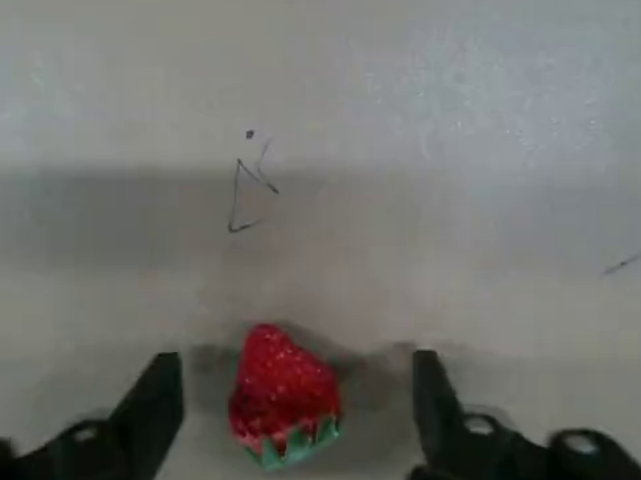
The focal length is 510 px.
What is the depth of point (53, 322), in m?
0.160
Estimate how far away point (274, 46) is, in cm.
15.6
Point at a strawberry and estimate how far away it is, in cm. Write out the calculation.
Position in the image: (284, 408)
Edges: (240, 362), (323, 445)
Size in pixels = √((323 − 240)² + (445 − 362)²) = 117 px
Real size ≈ 3.2 cm
Depth = focal length × real size / size in pixels = 510 × 3.2 / 117 = 13.9 cm
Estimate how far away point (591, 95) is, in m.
0.156
